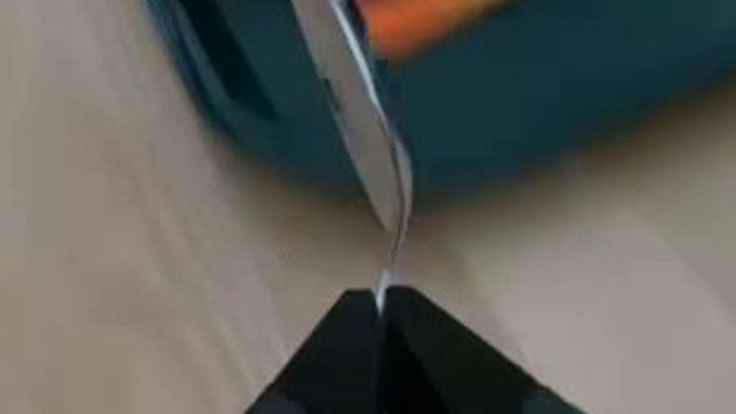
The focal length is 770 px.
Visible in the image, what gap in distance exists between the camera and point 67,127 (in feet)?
0.764

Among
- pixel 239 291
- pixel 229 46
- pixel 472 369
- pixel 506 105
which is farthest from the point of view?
pixel 229 46

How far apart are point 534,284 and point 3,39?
0.199 metres

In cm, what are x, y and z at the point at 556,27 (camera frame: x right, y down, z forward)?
(5.5, -5.4, 23.3)

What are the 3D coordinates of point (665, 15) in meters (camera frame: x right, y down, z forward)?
(0.086, -0.056, 0.231)

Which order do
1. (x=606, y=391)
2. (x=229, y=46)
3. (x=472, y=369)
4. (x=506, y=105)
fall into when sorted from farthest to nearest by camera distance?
(x=229, y=46), (x=506, y=105), (x=606, y=391), (x=472, y=369)

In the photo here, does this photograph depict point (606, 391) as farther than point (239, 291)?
No

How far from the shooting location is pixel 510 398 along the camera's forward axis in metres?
0.073

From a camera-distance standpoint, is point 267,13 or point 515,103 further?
point 267,13

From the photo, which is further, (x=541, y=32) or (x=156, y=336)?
(x=541, y=32)

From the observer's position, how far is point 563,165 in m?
0.206

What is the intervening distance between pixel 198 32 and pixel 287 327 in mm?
107

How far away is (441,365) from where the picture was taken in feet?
0.263

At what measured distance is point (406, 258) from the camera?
19.5cm

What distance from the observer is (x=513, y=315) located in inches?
7.23

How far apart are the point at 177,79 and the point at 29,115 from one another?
0.049 metres

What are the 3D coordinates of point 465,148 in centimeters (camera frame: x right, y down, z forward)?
(2.6, -1.6, 21.0)

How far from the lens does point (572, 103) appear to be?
21.5cm

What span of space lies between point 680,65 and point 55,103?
18.6cm

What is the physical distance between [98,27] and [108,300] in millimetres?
110

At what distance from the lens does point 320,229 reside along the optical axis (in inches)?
7.93

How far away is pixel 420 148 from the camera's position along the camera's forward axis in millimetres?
212

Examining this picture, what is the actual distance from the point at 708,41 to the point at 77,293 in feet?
0.610
